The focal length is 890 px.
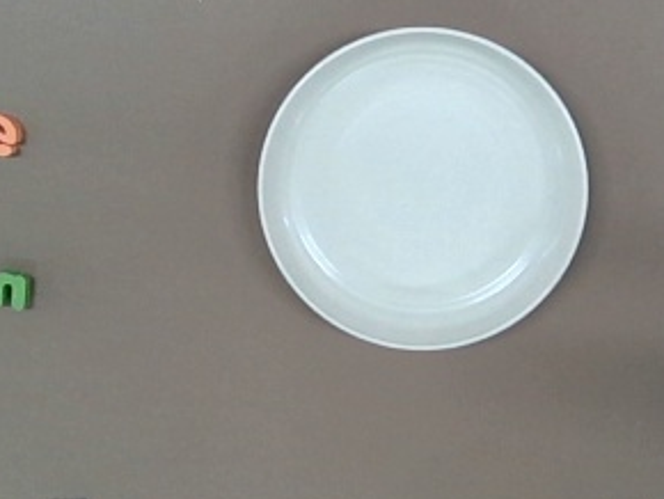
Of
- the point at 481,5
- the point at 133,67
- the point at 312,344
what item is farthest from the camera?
the point at 312,344

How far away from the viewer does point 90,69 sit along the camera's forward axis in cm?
55.8

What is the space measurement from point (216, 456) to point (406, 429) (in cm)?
13.1

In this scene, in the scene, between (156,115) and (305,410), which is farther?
(305,410)

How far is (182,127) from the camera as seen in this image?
0.56 meters

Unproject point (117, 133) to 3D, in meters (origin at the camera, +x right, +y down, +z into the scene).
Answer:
(-0.133, -0.073, 0.567)

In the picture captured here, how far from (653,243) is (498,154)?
116 millimetres

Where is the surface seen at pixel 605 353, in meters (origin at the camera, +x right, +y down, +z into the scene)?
(0.179, 0.068, 0.568)

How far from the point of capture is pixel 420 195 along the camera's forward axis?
0.55 meters

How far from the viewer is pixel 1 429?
633 millimetres

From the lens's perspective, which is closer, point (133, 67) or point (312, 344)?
point (133, 67)

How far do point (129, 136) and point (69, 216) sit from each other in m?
0.07

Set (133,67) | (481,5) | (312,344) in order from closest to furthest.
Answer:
(481,5)
(133,67)
(312,344)

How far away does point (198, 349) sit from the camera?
1.972 ft

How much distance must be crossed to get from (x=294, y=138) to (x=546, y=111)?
15.2 cm

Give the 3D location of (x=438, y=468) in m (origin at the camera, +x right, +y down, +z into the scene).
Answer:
(0.073, 0.148, 0.604)

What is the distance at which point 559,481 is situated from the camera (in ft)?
1.96

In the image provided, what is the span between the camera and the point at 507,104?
0.52m

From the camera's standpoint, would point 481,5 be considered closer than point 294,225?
Yes

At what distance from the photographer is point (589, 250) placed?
0.55 m

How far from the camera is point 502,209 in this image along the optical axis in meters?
0.55

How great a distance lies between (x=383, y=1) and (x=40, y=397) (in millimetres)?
350

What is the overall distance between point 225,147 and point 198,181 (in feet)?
0.09
